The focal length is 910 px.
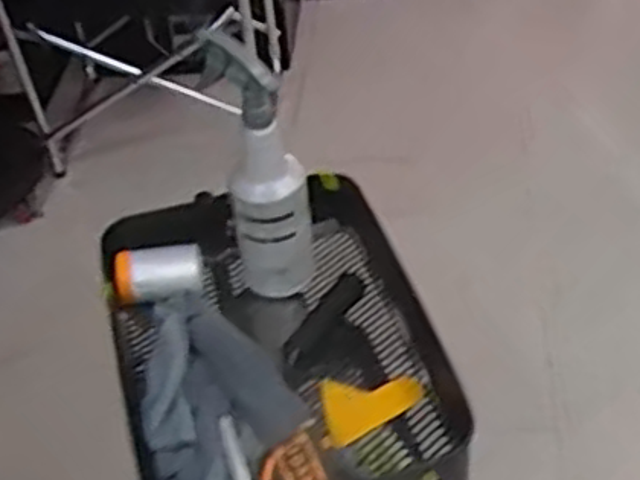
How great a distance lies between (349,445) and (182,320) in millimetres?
225

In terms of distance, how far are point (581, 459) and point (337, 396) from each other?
3.615 feet

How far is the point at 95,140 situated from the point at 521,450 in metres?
1.539

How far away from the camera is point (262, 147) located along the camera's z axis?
93.6 centimetres

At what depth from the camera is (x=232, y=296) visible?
1.119 m

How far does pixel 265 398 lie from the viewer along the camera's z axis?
0.916 meters

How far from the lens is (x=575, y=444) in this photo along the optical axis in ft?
6.128

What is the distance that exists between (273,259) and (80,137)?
1820 mm

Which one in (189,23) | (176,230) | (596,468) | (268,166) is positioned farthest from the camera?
(189,23)

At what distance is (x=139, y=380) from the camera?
100.2cm

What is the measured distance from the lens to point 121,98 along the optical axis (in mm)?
2395

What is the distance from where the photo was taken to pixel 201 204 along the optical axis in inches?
42.22

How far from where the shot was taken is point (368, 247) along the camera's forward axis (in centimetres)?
115.4

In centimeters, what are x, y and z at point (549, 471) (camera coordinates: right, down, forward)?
(47.5, 48.0, 187.1)

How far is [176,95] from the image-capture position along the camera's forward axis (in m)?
2.430

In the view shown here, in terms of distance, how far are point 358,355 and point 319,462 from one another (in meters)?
0.318

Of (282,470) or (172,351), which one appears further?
(172,351)

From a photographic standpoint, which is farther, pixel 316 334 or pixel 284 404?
pixel 316 334

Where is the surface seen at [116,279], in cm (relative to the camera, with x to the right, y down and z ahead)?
(-23.5, 4.6, 106.2)

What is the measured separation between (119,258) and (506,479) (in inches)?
44.57

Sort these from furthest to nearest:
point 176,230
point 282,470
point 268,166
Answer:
point 176,230, point 268,166, point 282,470

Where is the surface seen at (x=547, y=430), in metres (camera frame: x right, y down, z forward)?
(0.476, 0.399, 1.890)
